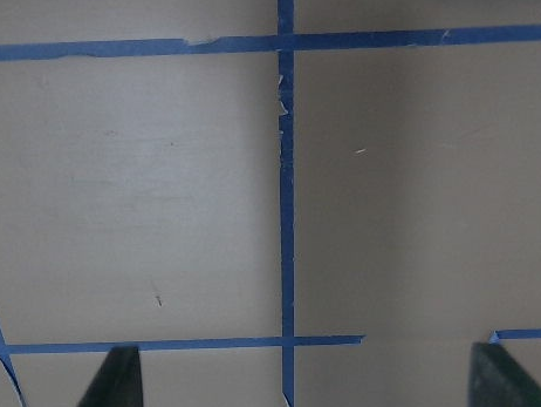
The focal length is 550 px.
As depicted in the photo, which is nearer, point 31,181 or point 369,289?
point 31,181

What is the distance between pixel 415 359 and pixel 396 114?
0.216m

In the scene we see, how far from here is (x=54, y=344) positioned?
44.9cm

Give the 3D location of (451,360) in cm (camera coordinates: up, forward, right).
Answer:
(-13.3, 46.2, 15.4)

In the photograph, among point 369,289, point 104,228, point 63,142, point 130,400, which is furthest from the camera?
point 369,289

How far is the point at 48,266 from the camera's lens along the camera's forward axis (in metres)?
0.416

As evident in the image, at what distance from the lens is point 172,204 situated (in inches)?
15.54

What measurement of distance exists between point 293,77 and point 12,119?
18.9 centimetres

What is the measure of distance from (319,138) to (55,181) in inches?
7.37

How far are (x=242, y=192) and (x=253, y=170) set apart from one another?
0.019m

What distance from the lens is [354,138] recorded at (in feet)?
1.236

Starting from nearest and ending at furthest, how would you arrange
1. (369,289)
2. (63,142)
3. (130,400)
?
(130,400), (63,142), (369,289)

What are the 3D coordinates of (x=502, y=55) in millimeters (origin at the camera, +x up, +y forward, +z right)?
(94, 354, 148)

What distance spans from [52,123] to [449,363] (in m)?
0.366

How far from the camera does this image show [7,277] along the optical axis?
0.420 meters

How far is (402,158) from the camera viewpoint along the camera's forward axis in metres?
0.383

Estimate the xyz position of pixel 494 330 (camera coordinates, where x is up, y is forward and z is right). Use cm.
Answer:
(-10.4, 44.9, 18.4)

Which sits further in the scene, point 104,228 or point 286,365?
point 286,365

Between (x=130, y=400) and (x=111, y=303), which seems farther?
(x=111, y=303)

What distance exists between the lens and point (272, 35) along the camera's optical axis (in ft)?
1.137

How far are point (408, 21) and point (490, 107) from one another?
0.082 m

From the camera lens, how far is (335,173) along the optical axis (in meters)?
0.387

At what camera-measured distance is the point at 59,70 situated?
35.3 centimetres
